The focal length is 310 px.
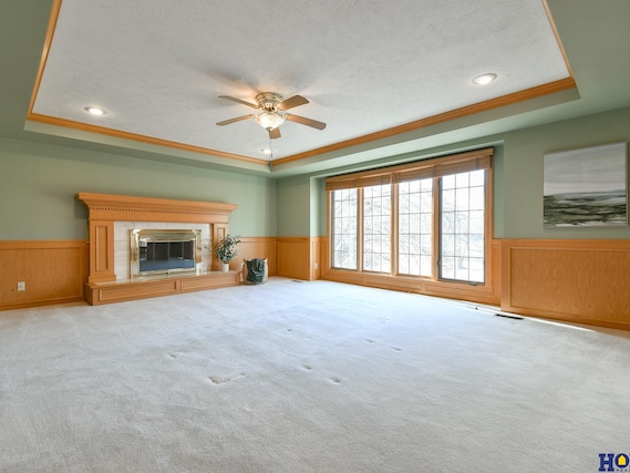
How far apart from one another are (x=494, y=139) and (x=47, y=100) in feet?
18.3

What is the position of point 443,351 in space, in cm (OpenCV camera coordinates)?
(117, 105, 287)

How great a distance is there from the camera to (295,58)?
108 inches

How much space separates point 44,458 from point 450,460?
194cm

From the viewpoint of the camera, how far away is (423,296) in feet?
17.3

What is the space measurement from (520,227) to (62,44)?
5.22 meters

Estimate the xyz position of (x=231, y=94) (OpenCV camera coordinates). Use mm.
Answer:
(-904, -1539, 3415)

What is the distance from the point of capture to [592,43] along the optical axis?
2.27 m

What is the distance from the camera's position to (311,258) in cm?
709

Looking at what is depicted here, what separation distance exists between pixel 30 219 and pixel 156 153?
2025 millimetres

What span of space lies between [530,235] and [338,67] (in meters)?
3.25

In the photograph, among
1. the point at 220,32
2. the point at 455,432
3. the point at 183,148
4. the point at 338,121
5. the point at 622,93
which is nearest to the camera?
the point at 455,432

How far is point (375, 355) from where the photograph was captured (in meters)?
2.80

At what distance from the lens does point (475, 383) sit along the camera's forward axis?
2265mm

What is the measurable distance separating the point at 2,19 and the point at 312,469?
3.21m

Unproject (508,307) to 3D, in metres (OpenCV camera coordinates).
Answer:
(2.62, 0.96, 4.28)

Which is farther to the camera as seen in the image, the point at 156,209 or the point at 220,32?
the point at 156,209

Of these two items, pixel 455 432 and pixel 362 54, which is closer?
pixel 455 432

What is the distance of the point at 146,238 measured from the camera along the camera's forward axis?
5639 mm

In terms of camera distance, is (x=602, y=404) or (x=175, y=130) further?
(x=175, y=130)

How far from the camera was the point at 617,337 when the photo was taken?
325 centimetres

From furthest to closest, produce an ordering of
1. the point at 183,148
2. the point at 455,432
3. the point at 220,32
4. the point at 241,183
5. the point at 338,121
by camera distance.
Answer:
the point at 241,183 > the point at 183,148 > the point at 338,121 > the point at 220,32 > the point at 455,432

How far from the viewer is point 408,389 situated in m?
2.19
